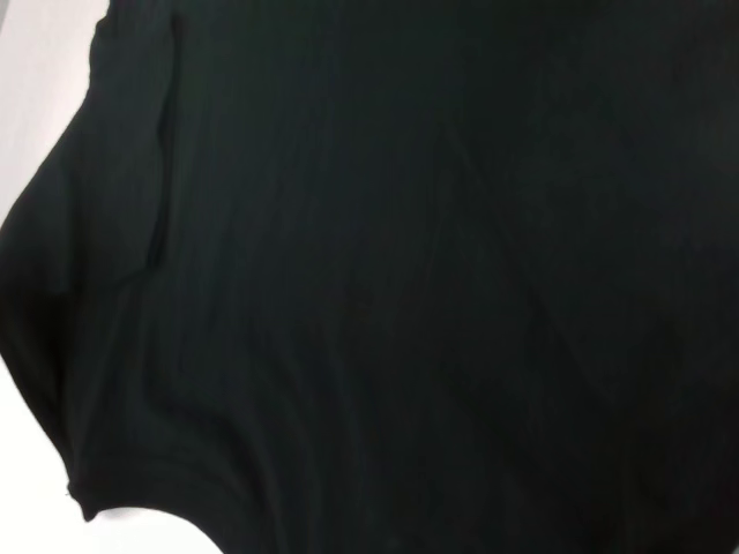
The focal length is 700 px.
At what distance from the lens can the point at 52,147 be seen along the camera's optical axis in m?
0.55

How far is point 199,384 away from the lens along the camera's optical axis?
1.161 feet

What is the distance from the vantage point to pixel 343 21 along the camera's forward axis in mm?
342

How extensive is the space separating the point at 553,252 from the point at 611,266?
2.1 centimetres

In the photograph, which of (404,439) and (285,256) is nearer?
(404,439)

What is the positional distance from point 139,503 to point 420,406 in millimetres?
188

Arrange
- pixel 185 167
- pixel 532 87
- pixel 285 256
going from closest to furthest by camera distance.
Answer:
pixel 532 87 < pixel 285 256 < pixel 185 167

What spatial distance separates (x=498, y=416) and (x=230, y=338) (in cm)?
15.5

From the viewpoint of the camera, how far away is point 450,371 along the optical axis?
0.26m

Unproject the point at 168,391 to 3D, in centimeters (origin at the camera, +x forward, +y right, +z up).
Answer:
(37.0, -10.9, -5.9)

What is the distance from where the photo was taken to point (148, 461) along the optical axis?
1.210ft

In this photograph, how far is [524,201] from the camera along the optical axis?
0.25 meters

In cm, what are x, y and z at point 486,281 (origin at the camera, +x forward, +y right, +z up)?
(25.6, 4.1, -0.1)

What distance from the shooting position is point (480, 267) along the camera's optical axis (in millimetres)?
259

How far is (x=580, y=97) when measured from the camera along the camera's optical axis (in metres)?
0.25

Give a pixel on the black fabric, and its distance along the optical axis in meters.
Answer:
[405,289], 0.280 meters

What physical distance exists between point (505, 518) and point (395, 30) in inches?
8.30

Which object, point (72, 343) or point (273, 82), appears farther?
point (72, 343)
